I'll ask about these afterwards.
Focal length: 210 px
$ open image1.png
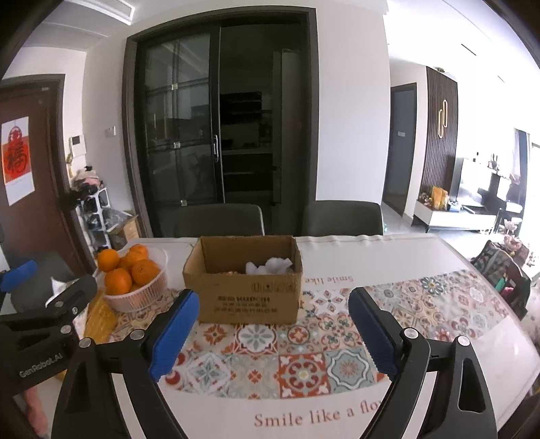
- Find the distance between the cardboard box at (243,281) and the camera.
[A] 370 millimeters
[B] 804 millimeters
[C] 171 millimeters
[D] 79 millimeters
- A
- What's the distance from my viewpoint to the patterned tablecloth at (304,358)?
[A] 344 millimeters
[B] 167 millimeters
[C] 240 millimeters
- A
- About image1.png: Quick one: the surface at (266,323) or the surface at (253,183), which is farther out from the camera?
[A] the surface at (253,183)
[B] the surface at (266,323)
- A
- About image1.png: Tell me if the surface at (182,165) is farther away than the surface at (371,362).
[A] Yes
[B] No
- A
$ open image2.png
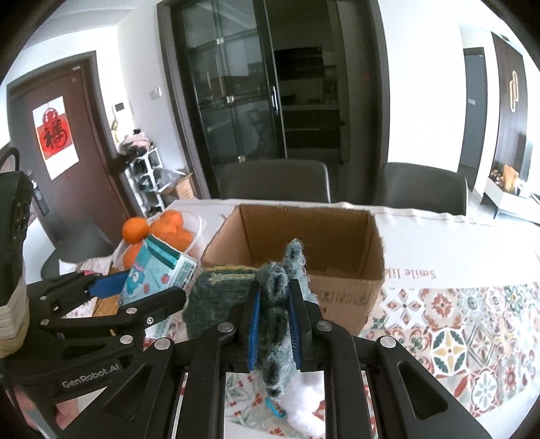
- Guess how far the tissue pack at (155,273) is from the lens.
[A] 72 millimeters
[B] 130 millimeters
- B
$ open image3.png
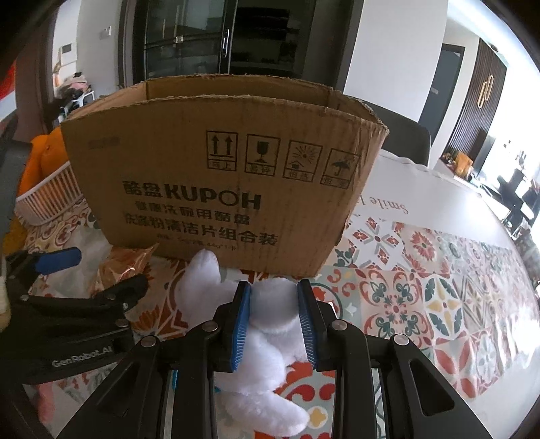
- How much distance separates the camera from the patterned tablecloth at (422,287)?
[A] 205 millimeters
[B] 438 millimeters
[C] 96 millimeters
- A
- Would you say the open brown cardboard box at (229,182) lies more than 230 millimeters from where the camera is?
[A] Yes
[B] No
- B
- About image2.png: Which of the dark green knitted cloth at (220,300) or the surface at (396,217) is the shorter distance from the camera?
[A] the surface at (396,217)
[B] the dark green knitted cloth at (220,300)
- B
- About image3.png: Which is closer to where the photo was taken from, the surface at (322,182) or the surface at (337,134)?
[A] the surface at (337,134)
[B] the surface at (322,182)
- A
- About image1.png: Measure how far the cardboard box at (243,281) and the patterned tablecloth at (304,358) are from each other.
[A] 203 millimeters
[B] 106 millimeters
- A
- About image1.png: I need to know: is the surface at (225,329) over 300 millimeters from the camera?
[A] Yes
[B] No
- A
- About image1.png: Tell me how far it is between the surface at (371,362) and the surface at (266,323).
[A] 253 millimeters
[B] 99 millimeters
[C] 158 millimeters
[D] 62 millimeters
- A
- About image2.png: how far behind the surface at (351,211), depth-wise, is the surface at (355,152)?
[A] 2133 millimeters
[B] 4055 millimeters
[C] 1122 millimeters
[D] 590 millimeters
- C
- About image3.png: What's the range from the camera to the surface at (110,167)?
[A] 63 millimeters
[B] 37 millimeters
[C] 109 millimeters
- C
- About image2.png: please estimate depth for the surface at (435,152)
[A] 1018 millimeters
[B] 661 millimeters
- A
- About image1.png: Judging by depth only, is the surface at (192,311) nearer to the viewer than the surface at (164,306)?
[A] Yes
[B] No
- A
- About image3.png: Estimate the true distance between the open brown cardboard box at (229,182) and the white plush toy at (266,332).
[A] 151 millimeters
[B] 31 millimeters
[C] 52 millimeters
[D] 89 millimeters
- D
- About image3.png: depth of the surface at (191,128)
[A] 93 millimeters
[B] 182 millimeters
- A
